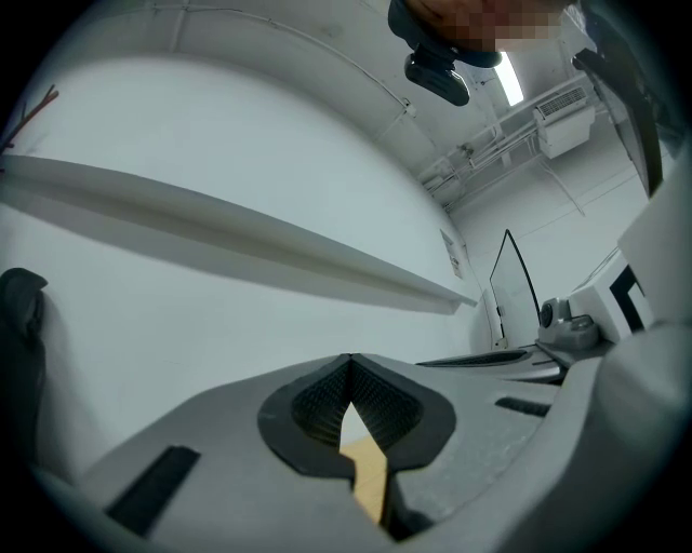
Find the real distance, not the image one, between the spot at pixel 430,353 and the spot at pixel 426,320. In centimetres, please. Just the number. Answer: 23.9
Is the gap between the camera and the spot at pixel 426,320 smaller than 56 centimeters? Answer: no
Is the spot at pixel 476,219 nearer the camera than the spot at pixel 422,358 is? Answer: no
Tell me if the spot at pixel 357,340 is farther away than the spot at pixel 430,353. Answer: no
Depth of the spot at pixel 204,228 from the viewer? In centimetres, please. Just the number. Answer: 44.3
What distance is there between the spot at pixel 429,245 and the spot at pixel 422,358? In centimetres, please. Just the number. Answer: 83.0
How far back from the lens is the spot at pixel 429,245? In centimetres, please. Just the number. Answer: 119.7
